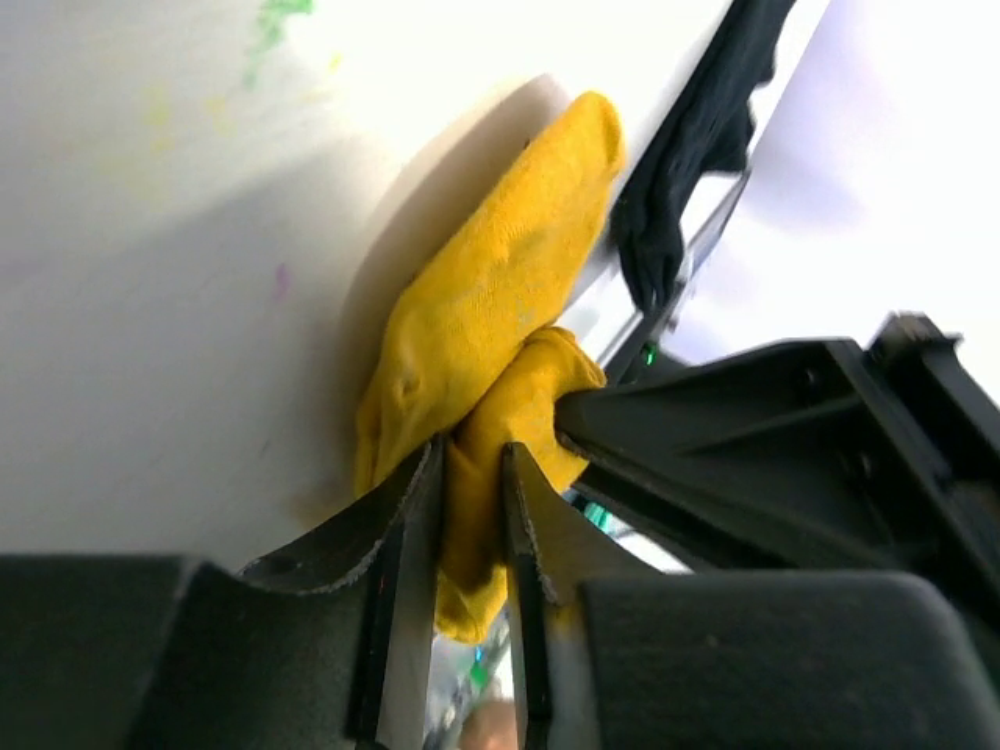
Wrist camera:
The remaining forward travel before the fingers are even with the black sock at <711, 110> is 13 cm.
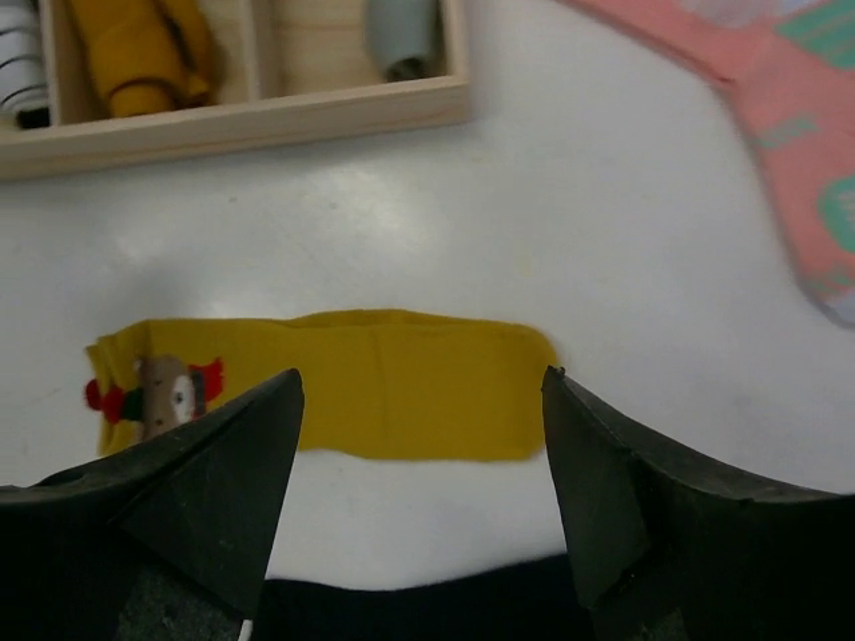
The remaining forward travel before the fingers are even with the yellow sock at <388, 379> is 9 cm.
